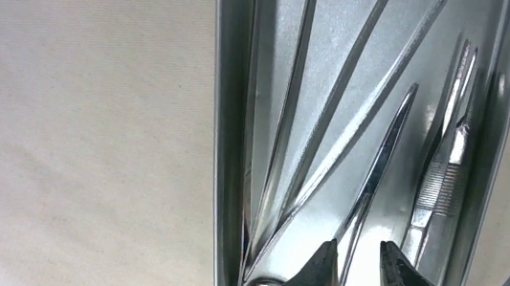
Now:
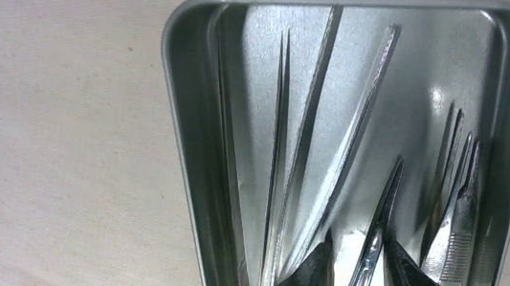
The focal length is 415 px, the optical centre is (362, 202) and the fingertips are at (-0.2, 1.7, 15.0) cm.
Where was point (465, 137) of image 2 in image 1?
[469, 64]
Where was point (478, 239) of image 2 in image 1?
[473, 167]
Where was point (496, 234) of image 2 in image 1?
[490, 155]
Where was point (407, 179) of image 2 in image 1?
[413, 104]
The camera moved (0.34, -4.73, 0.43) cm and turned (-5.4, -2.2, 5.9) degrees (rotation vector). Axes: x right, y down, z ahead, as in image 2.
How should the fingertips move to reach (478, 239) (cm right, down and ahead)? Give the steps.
Match in image 1: (473, 167)
Lens distortion: small
Without the rotation = (473, 167) rotated by (5.4, 2.2, -5.9) degrees = (486, 114)
Shift in y = 114 - 239 = -125 px
Pixels from centre = 114 - 202 = -88 px
Depth = (focal length × move down - pixels from centre × move ahead) / shift = (415 × (-4.73) - (-88) × 0.43) / (-125) = (-1962.95 - (-37.84)) / (-125) = -1925.11 / (-125) = 15.4 cm
Right of the camera = (x - centre x) × depth / focal length = (478 - 362) × 15.4 / 415 = 4.3 cm
Down from the camera = (y - centre y) × depth / focal length = (239 - 202) × 15.4 / 415 = 1.4 cm
Offset = (right, down, depth) - fingertips = (4.3, 1.4, 15.4) - (-0.2, 1.7, 15.0) = (4.5, -0.3, 0.4) cm
If I closed now, would that point be between the fingertips? maybe
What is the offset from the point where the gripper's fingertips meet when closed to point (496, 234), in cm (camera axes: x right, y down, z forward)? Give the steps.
Match in image 1: (490, 155)
Lens distortion: small
Without the rotation = (490, 155) rotated by (5.4, 2.2, -5.9) degrees = (502, 100)
Shift in y = 100 - 234 = -134 px
Pixels from centre = 100 - 202 = -102 px
Depth = (focal length × move down - pixels from centre × move ahead) / shift = (415 × (-4.73) - (-102) × 0.43) / (-134) = (-1962.95 - (-43.86)) / (-134) = -1919.09 / (-134) = 14.3 cm
Right of the camera = (x - centre x) × depth / focal length = (496 - 362) × 14.3 / 415 = 4.6 cm
Down from the camera = (y - centre y) × depth / focal length = (234 - 202) × 14.3 / 415 = 1.1 cm
Offset = (right, down, depth) - fingertips = (4.6, 1.1, 14.3) - (-0.2, 1.7, 15.0) = (4.8, -0.6, -0.7) cm
If I closed now, would that point be between the fingertips? maybe
